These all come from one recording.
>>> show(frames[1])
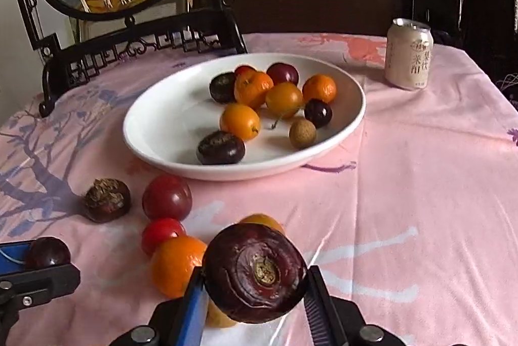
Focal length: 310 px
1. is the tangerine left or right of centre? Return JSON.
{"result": "left"}
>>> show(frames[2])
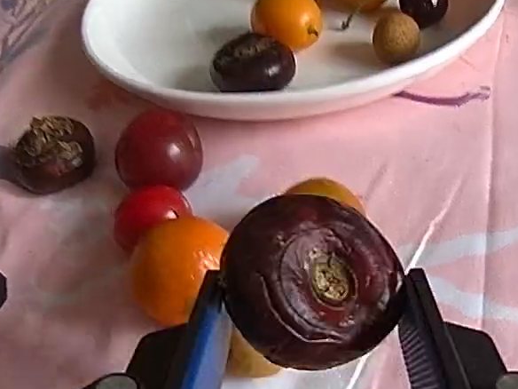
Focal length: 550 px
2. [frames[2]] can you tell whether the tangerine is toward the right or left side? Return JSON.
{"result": "left"}
